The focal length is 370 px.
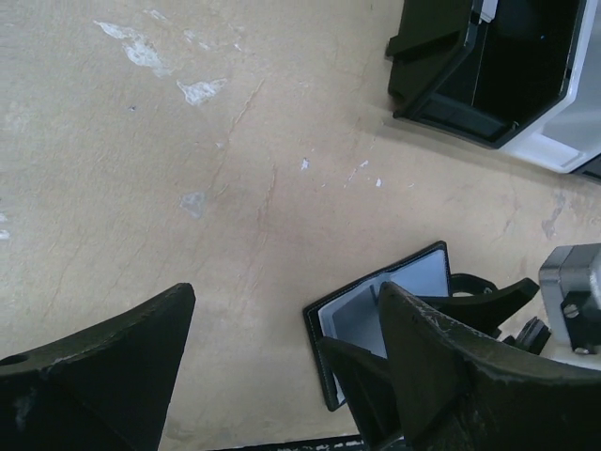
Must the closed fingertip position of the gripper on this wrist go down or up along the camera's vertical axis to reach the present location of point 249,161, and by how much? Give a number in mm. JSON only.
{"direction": "up", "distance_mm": 71}

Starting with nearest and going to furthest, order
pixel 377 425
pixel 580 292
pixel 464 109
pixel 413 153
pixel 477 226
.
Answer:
pixel 580 292
pixel 377 425
pixel 464 109
pixel 413 153
pixel 477 226

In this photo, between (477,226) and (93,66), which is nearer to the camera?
(93,66)

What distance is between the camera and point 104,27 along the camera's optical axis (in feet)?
0.652

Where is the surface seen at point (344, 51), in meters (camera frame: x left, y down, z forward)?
(-0.029, -0.132, 0.270)

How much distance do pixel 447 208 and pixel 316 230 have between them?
0.144m

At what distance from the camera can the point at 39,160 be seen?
7.68 inches

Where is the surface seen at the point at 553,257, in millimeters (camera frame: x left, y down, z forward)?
(-125, 15, 182)

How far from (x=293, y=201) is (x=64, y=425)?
0.707ft

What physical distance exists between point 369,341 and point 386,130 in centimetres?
18.2

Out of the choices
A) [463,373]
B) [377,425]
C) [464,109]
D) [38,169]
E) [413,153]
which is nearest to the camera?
[463,373]

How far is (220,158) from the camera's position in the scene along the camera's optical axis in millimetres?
240

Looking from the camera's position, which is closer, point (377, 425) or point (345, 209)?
point (377, 425)

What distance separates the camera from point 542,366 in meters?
0.063

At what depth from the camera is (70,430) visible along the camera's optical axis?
0.223 ft

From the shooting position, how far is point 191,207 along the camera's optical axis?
9.33 inches

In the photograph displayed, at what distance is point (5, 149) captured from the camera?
18.8 cm

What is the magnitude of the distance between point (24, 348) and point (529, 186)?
47.1cm

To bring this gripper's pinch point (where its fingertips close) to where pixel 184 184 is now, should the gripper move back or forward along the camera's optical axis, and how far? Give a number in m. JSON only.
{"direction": "forward", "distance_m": 0.085}

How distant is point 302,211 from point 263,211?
0.032m

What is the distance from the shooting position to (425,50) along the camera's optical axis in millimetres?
252

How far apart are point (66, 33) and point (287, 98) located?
132mm

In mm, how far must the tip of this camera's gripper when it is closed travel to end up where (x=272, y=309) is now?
136

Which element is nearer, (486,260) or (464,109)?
(464,109)

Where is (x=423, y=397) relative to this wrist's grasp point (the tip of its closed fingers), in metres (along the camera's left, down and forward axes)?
(-0.039, 0.020, -0.053)

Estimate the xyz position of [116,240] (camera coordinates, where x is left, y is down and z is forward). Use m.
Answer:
(0.114, 0.007, 0.220)

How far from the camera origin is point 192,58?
0.730ft
